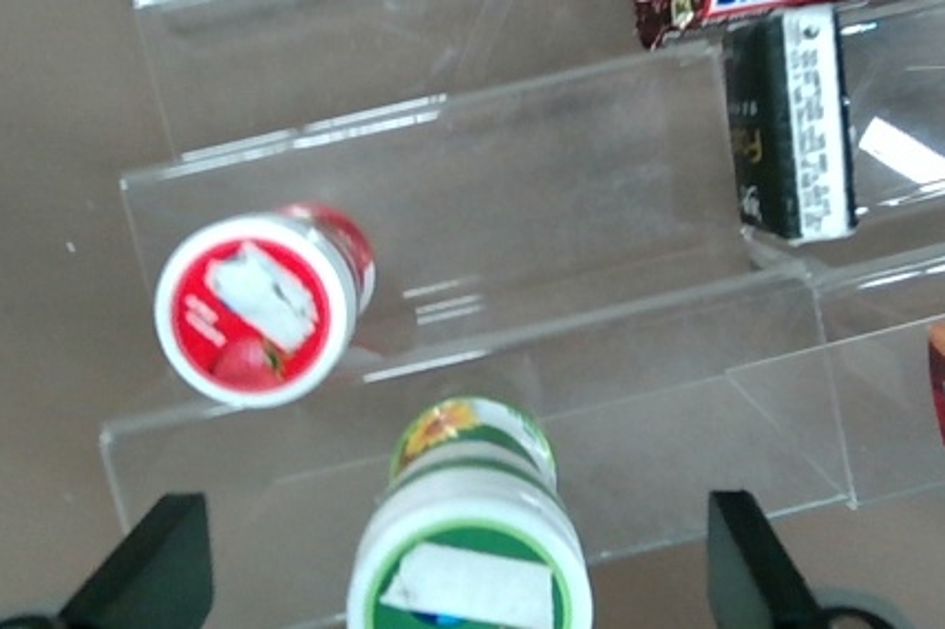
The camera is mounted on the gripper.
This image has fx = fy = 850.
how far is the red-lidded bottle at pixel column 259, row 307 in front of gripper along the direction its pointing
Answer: Around 89 millimeters to go.
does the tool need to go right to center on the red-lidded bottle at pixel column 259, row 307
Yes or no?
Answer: no
